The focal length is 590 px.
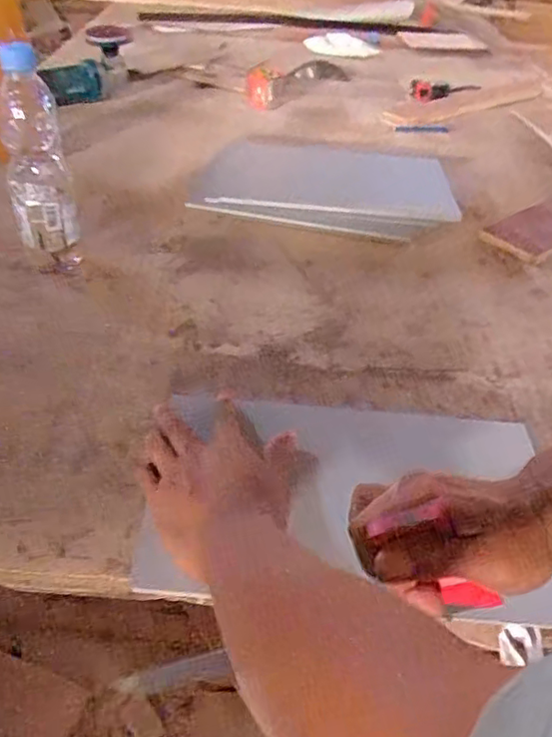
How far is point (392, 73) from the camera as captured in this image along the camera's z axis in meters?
1.400

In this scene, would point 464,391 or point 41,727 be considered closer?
point 464,391

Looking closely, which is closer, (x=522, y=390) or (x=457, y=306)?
(x=522, y=390)

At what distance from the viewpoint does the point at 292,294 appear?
71.9cm

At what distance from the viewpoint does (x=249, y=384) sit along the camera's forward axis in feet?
1.898

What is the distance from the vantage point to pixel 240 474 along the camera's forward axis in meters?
0.432

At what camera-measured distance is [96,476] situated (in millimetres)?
485

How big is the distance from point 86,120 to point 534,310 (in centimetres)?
88.9

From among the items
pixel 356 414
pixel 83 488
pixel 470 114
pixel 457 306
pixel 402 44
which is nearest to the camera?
pixel 83 488

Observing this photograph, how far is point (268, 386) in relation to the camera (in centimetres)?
57.3

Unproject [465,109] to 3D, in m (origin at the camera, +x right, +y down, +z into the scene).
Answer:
(0.381, -0.521, 1.226)

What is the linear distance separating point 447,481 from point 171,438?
8.70 inches

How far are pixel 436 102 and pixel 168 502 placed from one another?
1.116 metres

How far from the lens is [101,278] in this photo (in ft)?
2.288

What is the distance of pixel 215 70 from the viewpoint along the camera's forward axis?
135.7 centimetres

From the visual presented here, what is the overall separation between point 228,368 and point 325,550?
0.746 ft

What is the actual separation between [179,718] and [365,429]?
83.6cm

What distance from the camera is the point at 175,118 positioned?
1115 mm

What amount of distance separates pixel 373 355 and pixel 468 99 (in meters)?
0.887

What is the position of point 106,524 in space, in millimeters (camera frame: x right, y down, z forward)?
(-133, 122, 454)

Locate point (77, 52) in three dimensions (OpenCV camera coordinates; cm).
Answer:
(-36.0, -57.1, 107.2)

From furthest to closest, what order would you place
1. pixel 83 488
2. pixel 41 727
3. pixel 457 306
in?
pixel 41 727, pixel 457 306, pixel 83 488
